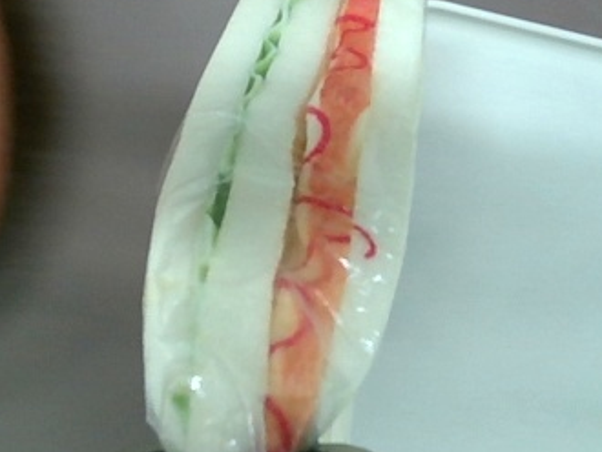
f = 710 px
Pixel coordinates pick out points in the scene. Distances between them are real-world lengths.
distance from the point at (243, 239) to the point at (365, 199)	2.5 centimetres.
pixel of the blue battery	Not found.
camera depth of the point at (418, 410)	34.4 centimetres.
